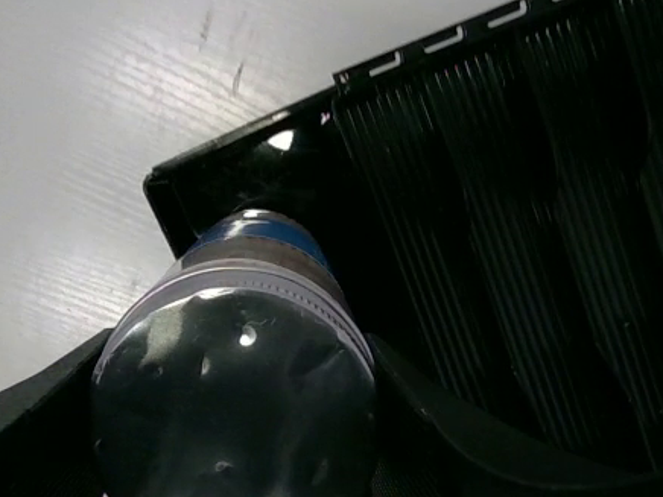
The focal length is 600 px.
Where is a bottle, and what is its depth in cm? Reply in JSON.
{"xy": [233, 458], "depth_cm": 11.1}
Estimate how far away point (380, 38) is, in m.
0.289
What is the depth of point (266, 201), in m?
0.298
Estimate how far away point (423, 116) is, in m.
0.284
